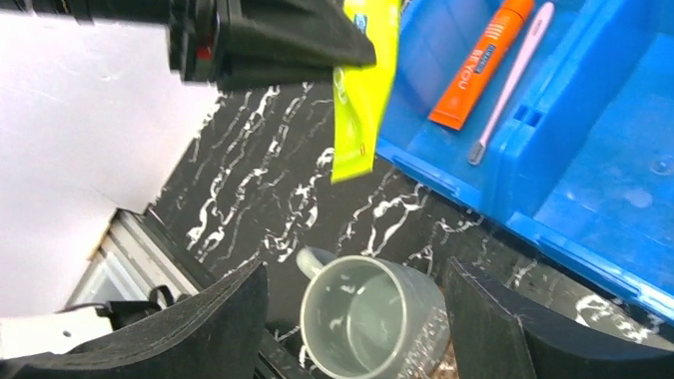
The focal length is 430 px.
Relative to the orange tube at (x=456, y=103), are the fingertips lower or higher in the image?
The fingertips are lower in the image.
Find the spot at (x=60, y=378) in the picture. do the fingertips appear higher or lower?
In the picture, the fingertips appear higher than the spot at (x=60, y=378).
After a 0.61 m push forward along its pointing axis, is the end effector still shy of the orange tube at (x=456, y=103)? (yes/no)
No.
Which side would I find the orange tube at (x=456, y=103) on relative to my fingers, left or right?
Right, judging by the image.
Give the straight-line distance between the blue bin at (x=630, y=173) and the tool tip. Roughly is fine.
It's 32 cm.
